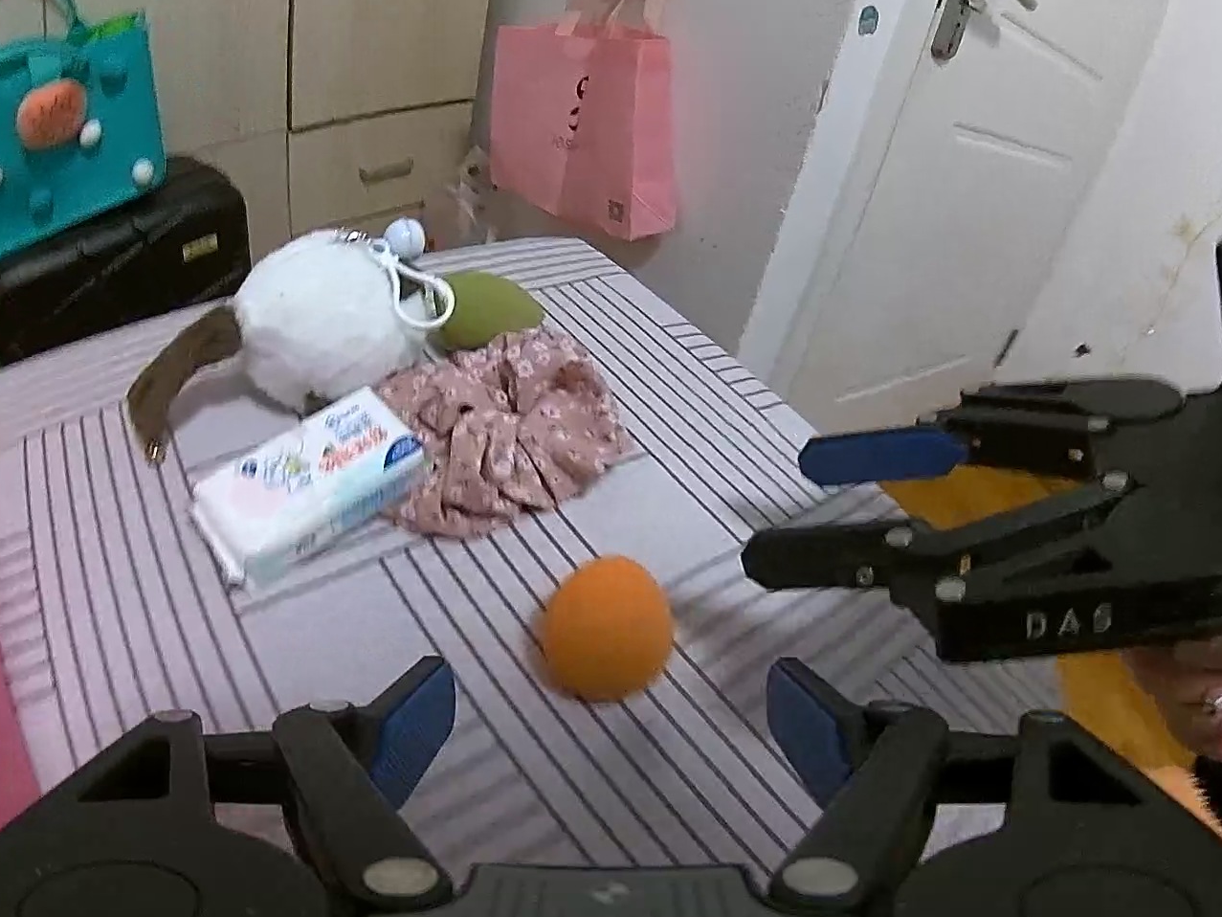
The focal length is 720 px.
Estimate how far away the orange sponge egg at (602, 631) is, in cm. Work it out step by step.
True size ≈ 4.1 cm
Edges: (554, 591), (658, 678)
Size in pixels = √((658 - 554)² + (678 - 591)²) = 136 px
Depth = focal length · true size / size in pixels = 720 · 4.1 / 136 = 21.7 cm
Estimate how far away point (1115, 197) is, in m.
1.12
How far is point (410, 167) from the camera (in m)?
1.08
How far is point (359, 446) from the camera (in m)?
0.24
